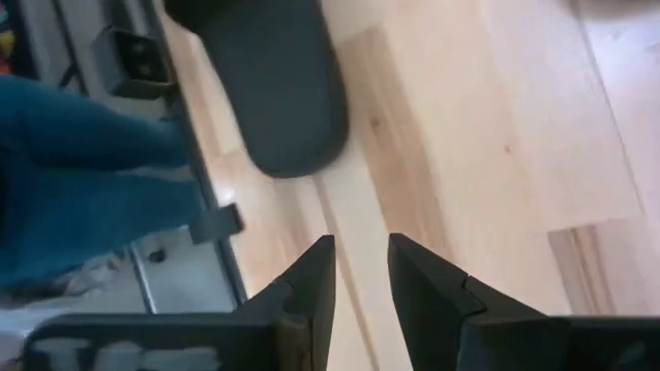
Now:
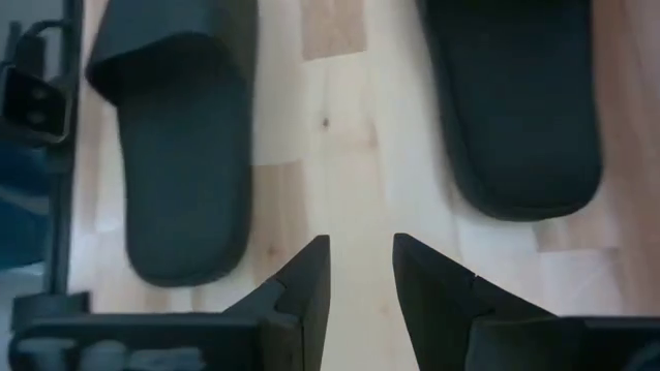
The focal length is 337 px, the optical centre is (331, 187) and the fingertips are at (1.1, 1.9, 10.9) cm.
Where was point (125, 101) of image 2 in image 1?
[203, 20]
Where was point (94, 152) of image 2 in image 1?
[197, 87]
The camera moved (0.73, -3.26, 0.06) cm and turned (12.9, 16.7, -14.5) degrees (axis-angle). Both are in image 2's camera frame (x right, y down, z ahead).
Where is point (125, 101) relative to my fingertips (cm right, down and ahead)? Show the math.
Same point in image 1: (203, 20)
Lens distortion: small
Without the rotation = (203, 20) rotated by (-12.9, -16.7, 14.5) degrees = (136, 50)
Disparity in y = 50 - 101 = -51 px
Pixels from centre = 50 - 187 = -137 px
Depth = (focal length · move down - pixels from centre · move ahead) / disparity = (337 · (-3.26) - (-137) · 0.06) / (-51) = (-1098.62 - (-8.22)) / (-51) = -1090.4 / (-51) = 21.4 cm
Right of the camera = (x - centre x) · depth / focal length = (125 - 331) · 21.4 / 337 = -13.1 cm
Down from the camera = (y - centre y) · depth / focal length = (101 - 187) · 21.4 / 337 = -5.5 cm
Offset = (right, down, depth) - fingertips = (-13.1, -5.5, 21.4) - (1.1, 1.9, 10.9) = (-14.2, -7.4, 10.5) cm
Between the fingers? no
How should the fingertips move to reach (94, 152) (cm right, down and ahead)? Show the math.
Same point in image 1: (197, 87)
Lens distortion: small
Without the rotation = (197, 87) rotated by (-12.9, -16.7, 14.5) degrees = (103, 110)
Disparity in y = 110 - 152 = -42 px
Pixels from centre = 110 - 187 = -77 px
Depth = (focal length · move down - pixels from centre · move ahead) / disparity = (337 · (-3.26) - (-77) · 0.06) / (-42) = (-1098.62 - (-4.62)) / (-42) = -1094 / (-42) = 26.0 cm
Right of the camera ≈ -18.6 cm
Down from the camera ≈ -2.8 cm
Offset = (right, down, depth) - fingertips = (-18.6, -2.8, 26.0) - (1.1, 1.9, 10.9) = (-19.7, -4.7, 15.1) cm
Between the fingers? no
